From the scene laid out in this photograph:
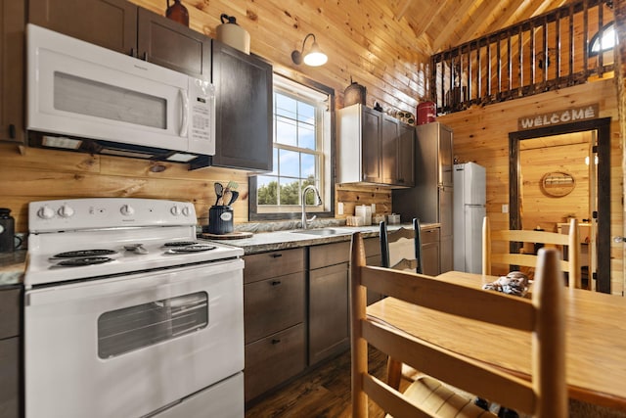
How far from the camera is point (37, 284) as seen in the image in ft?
3.23

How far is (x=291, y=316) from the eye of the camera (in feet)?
6.21

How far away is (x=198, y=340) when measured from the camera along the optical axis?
1325 millimetres

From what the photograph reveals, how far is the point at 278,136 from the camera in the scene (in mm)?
2904

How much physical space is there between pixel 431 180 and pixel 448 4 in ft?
10.3

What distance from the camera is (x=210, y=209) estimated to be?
203cm

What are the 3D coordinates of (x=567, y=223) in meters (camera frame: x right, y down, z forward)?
(4.89, 0.28, 5.82)

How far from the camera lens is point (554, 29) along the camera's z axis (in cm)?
572

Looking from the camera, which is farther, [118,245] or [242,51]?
[242,51]

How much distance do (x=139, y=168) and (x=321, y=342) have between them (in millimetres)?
1637

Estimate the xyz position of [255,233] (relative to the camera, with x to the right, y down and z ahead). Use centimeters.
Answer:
(-46, 19, 241)

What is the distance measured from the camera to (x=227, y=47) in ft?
6.45

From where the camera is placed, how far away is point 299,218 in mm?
2904

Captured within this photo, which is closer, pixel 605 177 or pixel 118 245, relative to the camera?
pixel 118 245

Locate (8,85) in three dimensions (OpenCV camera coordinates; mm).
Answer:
(-1245, -504, 1239)

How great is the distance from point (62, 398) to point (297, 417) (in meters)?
1.10

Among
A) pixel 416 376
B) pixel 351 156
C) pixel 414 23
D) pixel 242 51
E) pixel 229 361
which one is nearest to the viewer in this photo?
pixel 416 376

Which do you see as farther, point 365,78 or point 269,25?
point 365,78

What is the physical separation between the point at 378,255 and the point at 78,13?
243 centimetres

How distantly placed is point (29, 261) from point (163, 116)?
88 cm

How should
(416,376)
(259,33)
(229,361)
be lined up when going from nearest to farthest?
(416,376)
(229,361)
(259,33)

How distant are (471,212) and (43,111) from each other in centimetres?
428

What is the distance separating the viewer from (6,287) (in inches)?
37.6
